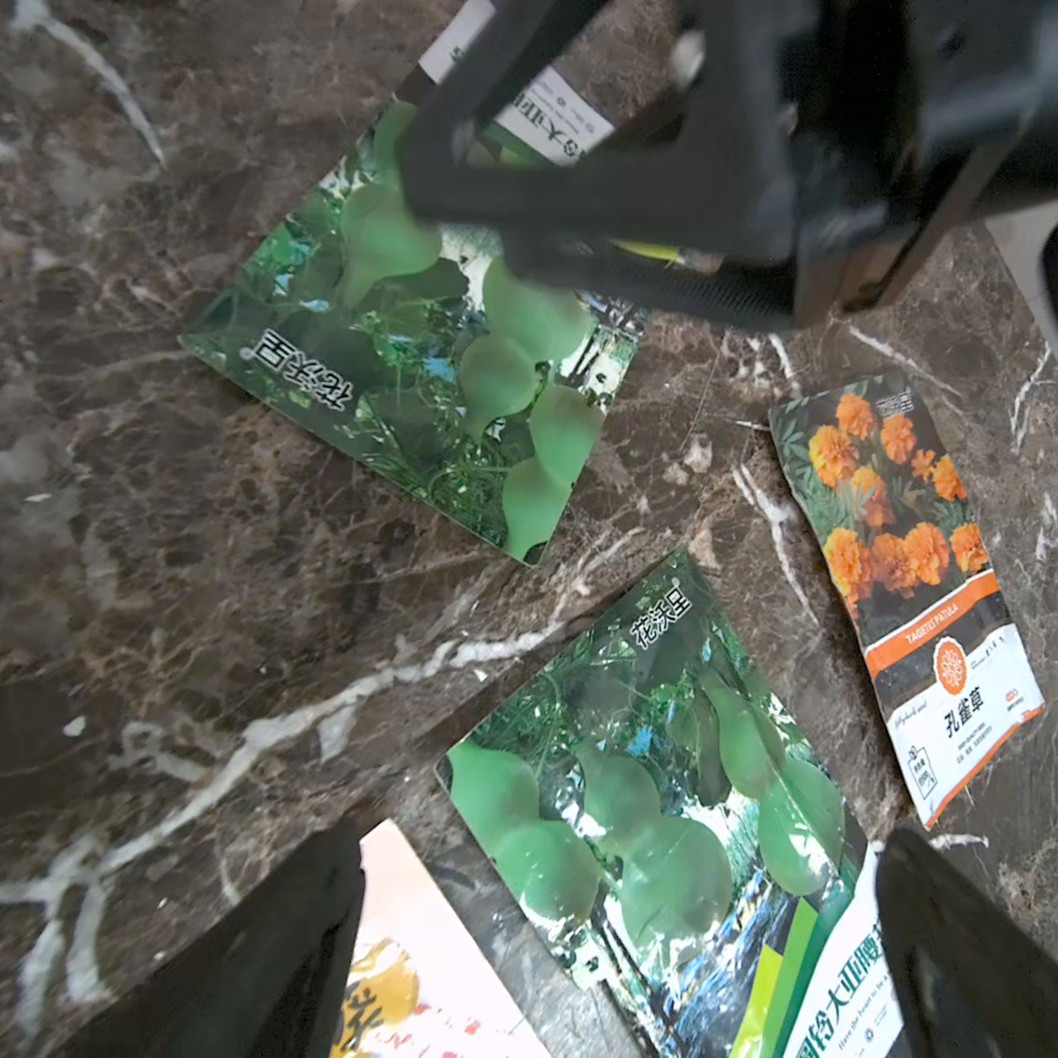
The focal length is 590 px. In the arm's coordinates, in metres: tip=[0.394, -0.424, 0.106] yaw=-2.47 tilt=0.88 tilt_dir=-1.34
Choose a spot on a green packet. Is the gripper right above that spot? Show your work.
Green packet: pixel (651, 806)
Spot straight below the gripper: (477, 805)
Offset right in the image ≈ 0.057 m
Offset up in the image ≈ -0.003 m
Image right, in the arm's axes = (cos(yaw), sin(yaw)) = (cos(-2.47), sin(-2.47)) = (-0.783, -0.622)
Image up, in the arm's axes = (-sin(yaw), cos(yaw)) = (0.622, -0.783)
Move = offset right · image right + offset up · image up = 0.057 · (-0.783, -0.622) + (-0.003) · (0.622, -0.783) = (-0.046, -0.033) m
Goal = tip + move = (0.394, -0.424) + (-0.046, -0.033) = (0.348, -0.457) m
Length of the move = √((-0.046)² + (-0.033)²) = 0.057 m
Lined up (within 0.02 m)? 0.057 ≥ 0.02, so no
